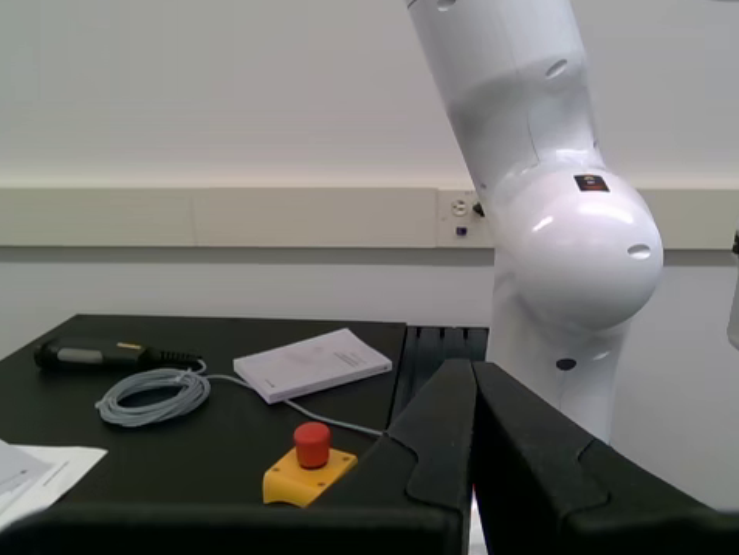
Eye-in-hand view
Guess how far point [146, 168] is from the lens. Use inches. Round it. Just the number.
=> 30
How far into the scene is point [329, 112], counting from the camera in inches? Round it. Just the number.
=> 28
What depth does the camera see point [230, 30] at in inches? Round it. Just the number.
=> 27
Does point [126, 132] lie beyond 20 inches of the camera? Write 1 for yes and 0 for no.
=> 1
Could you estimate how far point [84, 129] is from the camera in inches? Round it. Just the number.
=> 29
